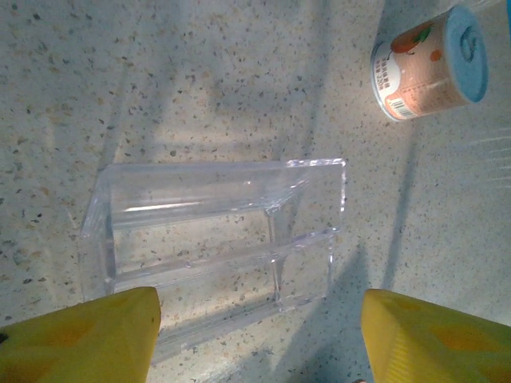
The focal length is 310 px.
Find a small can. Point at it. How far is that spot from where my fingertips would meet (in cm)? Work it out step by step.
Where the fingertips would meet: pixel (259, 305), depth ≈ 9.3 cm
Small can: pixel (432, 69), depth ≈ 23.2 cm
Forward = object depth − fingertip depth = 23.2 − 9.3 = 13.9 cm
Right of the fingertips ≈ 13.2 cm
Down from the fingertips ≈ -12.6 cm
Straight-line distance = √(forward² + right² + down²) = √(13.9² + 13.2² + (-12.6)²) = 22.9 cm
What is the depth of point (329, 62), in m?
0.237
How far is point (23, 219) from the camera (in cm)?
12.3
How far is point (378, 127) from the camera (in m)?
0.270
